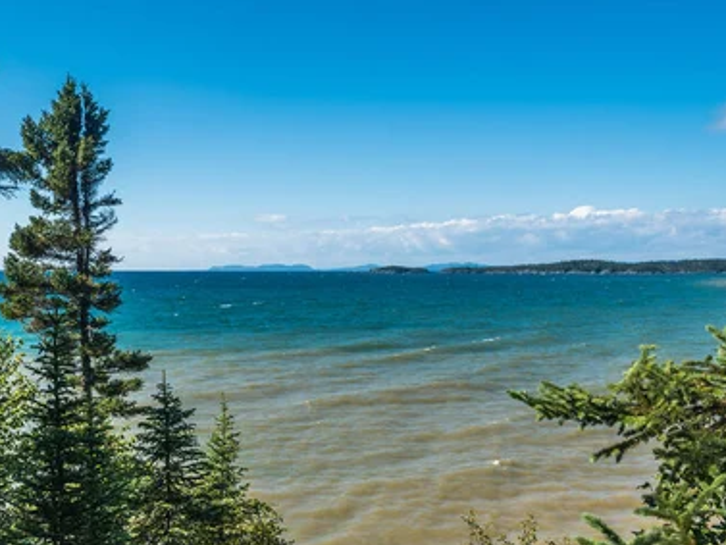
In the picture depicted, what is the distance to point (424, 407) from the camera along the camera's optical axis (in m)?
36.3

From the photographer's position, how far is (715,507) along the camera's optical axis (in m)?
4.83

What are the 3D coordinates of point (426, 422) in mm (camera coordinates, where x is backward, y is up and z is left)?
(-33055, -8794, -3704)

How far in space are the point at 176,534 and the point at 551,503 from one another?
1623 cm

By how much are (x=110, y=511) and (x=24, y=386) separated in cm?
1019

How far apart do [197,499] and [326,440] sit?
1880 centimetres

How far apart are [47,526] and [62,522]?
0.25 meters

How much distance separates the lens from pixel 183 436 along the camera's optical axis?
38.9 feet

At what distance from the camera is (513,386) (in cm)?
4032

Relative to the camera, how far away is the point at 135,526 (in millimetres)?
11630

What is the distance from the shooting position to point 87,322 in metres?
19.6

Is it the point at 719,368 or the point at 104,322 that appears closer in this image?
the point at 719,368

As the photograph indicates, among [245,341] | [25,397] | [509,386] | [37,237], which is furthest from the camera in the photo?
[245,341]

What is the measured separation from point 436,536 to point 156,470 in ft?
38.4

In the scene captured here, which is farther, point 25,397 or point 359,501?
point 359,501

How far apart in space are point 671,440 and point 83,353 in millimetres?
18365

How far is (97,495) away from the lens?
888cm

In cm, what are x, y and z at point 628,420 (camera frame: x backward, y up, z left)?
(-439, -116, -206)

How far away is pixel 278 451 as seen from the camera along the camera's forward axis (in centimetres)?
2836

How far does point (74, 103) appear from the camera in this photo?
20492mm

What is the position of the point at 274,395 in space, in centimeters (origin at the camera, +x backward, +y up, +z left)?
(-3927, -854, 607)

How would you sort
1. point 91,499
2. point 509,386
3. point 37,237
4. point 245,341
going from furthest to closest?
1. point 245,341
2. point 509,386
3. point 37,237
4. point 91,499

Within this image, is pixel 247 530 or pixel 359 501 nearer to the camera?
pixel 247 530
